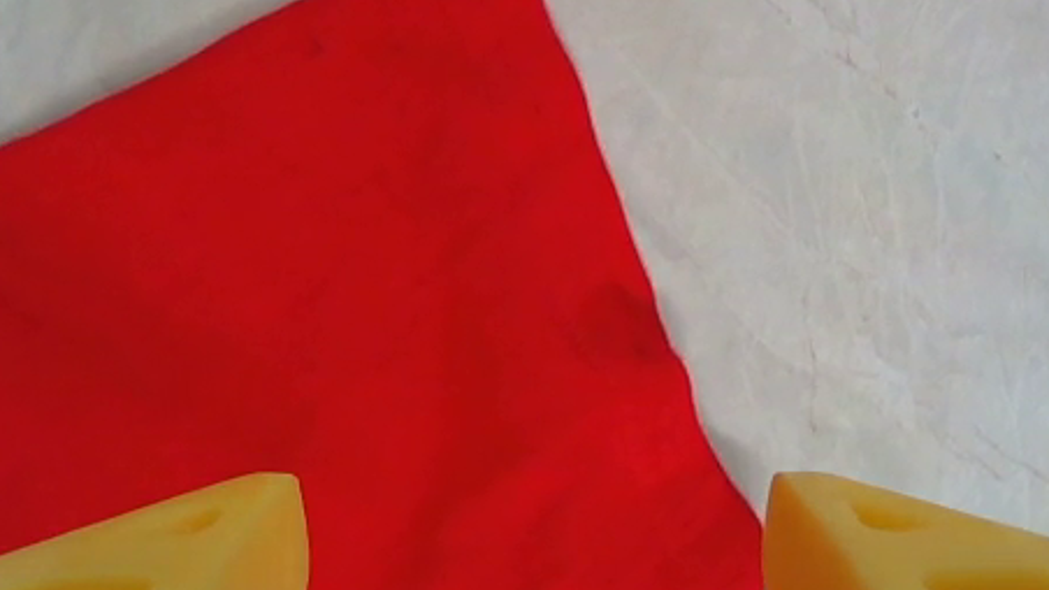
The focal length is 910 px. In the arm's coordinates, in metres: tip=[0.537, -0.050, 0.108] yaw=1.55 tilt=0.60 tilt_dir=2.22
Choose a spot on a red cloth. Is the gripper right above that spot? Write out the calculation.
Red cloth: at (333, 254)
Spot straight below the gripper: (324, 338)
Error right in the picture ~ 0.002 m
Error up in the picture ~ 0.015 m
Picture right, in the arm's axes = (cos(yaw), sin(yaw)) = (cos(1.55), sin(1.55)) = (0.021, 1.000)
Picture up, in the arm's axes = (-sin(yaw), cos(yaw)) = (-1.000, 0.021)
Move = error right * picture right + error up * picture up = 0.002 * (0.021, 1.000) + 0.015 * (-1.000, 0.021) = (-0.015, 0.002) m
Goal = tip + move = (0.537, -0.050) + (-0.015, 0.002) = (0.522, -0.048) m
Distance to move = sqrt((-0.015)**2 + 0.002**2) = 0.015 m
Lined up (within 0.02 m)? 0.015 < 0.02, so yes
